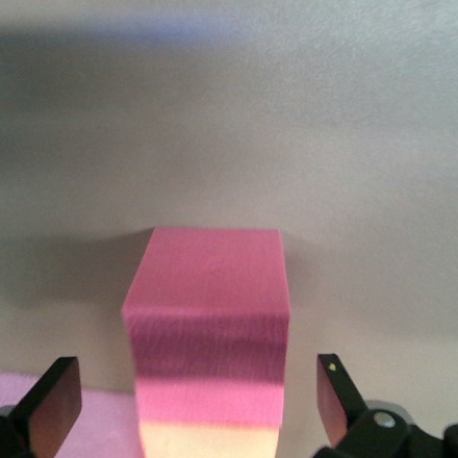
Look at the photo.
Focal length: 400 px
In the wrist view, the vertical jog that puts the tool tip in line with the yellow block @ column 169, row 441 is four centimetres down.
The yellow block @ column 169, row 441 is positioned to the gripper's left.
